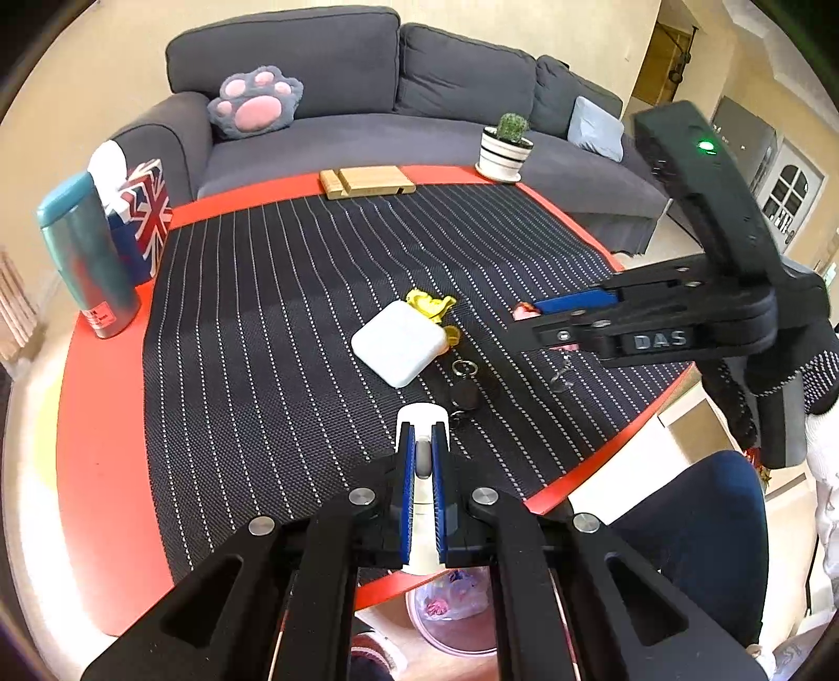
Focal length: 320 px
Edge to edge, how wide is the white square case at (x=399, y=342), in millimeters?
I'd say 58 mm.
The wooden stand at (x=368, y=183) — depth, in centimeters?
40.3 cm or so.
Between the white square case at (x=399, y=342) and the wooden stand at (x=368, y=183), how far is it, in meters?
roughly 0.291 m
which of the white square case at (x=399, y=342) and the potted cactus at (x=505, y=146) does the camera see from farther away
The potted cactus lies farther out.
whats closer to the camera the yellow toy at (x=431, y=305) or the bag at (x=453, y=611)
The yellow toy, by the look of it.
